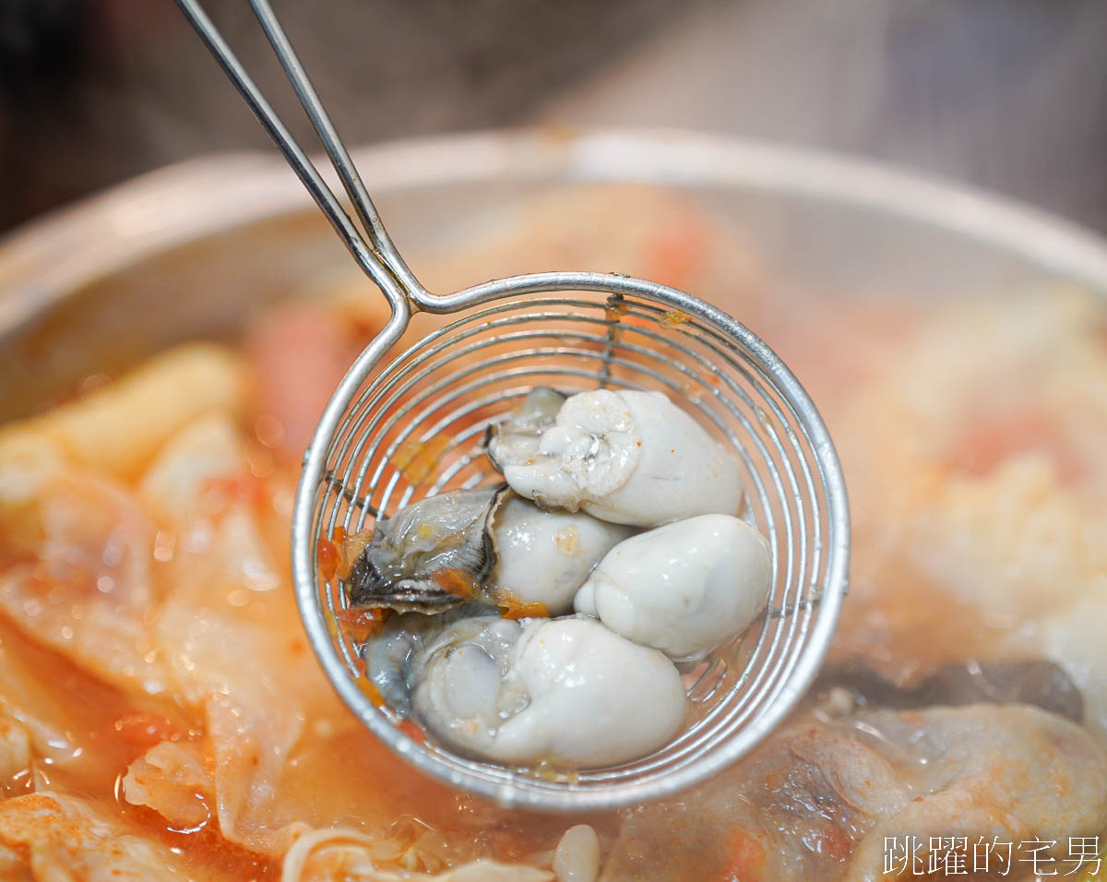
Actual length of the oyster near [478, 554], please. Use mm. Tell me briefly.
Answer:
around 41 millimetres
